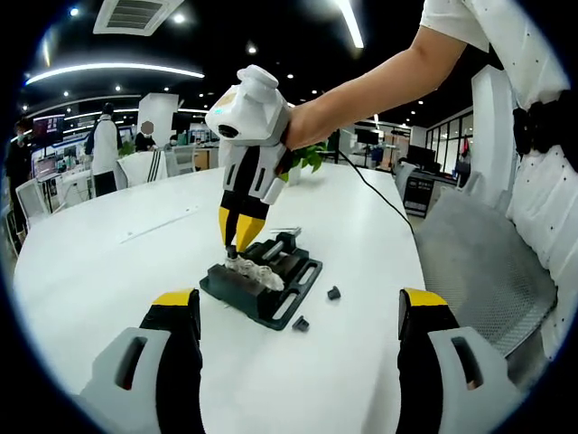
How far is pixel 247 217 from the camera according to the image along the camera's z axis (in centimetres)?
20.9

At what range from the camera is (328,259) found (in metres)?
0.34

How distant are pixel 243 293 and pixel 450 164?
19.044 ft

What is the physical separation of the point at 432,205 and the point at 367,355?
3.06m

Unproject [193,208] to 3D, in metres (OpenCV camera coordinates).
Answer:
(-0.315, -0.005, 0.526)

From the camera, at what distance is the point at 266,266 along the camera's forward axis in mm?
227

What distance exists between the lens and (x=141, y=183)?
2.602 ft

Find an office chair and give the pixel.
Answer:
(488,270)

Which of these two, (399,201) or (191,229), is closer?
(191,229)

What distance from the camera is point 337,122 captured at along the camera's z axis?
21.7 cm

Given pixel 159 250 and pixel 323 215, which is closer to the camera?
pixel 159 250

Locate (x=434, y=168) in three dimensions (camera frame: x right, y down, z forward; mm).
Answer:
(2294, -689, 2522)

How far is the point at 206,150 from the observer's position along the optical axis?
4168mm

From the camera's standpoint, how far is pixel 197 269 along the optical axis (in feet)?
0.89

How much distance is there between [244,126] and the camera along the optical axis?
0.17 m

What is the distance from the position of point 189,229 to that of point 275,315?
30.8cm

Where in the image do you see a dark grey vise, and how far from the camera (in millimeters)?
(237, 287), 196 millimeters

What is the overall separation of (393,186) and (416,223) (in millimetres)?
1789

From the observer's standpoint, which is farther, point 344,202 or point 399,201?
point 399,201
